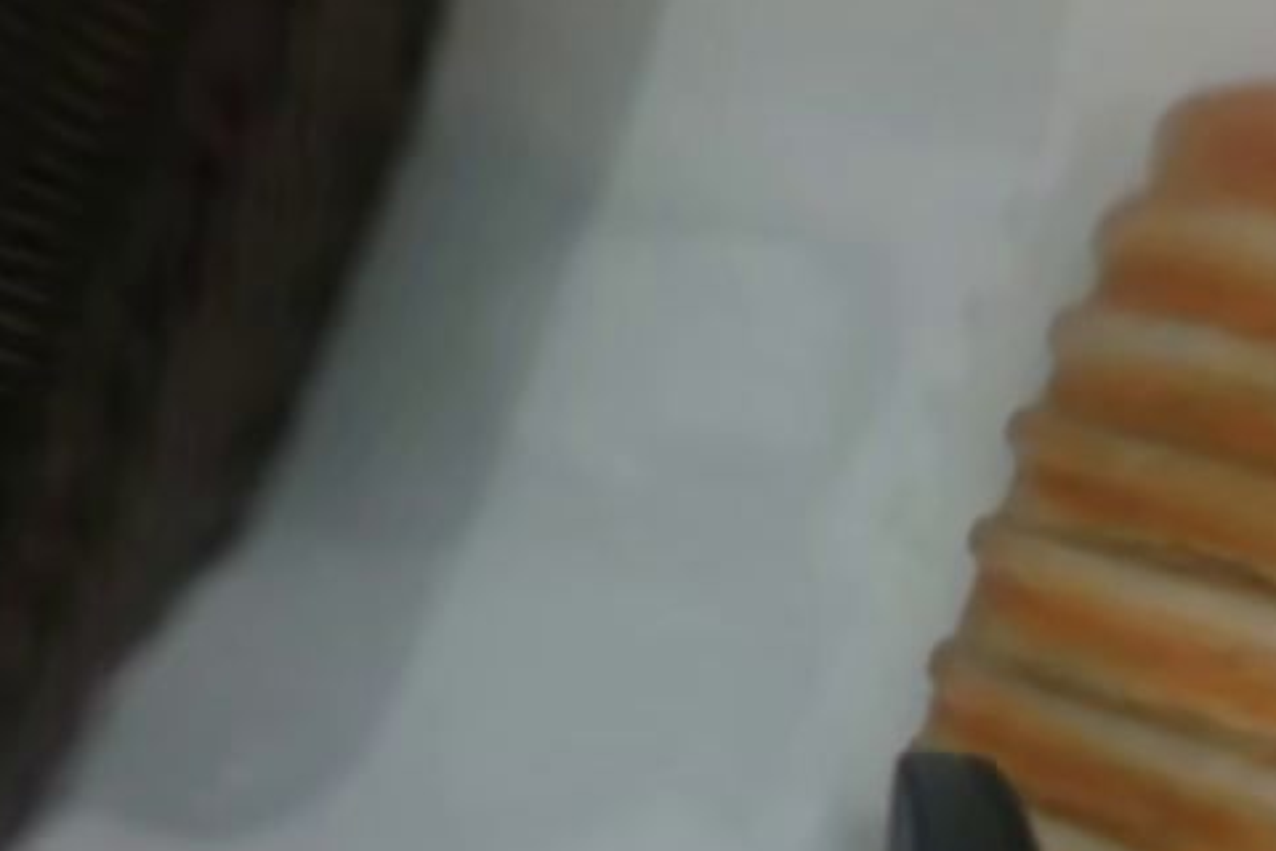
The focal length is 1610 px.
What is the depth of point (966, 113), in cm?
26.4
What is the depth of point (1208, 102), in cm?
21.8
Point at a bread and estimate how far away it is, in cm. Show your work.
Position in the image: (1088, 482)
Edges: (1221, 569), (1248, 472)
Span in pixels = √((1248 - 1221)² + (569 - 472)²) = 101 px
Real span ≈ 1.3 cm
Depth = focal length · real span / span in pixels = 1610 · 1.3 / 101 = 20.7 cm
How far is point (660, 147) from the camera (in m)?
0.276
